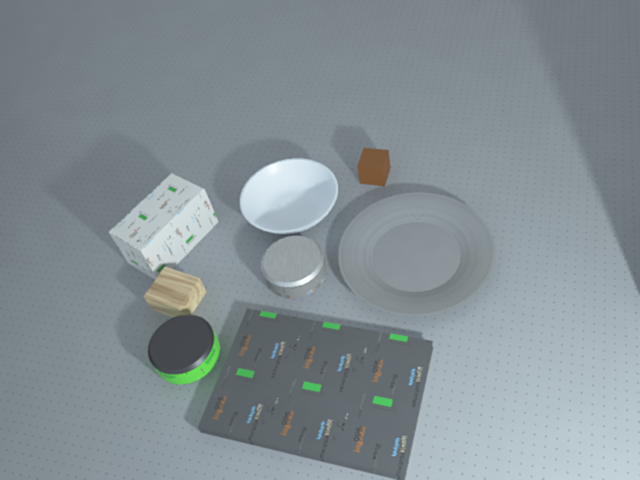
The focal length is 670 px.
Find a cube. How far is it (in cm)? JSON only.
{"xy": [374, 166], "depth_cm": 95.6}
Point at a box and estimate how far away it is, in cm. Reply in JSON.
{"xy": [164, 226], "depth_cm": 89.7}
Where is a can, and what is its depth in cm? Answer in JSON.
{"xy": [184, 349], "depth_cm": 81.5}
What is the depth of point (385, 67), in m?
1.156
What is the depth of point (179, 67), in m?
1.252
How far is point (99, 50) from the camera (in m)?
1.332
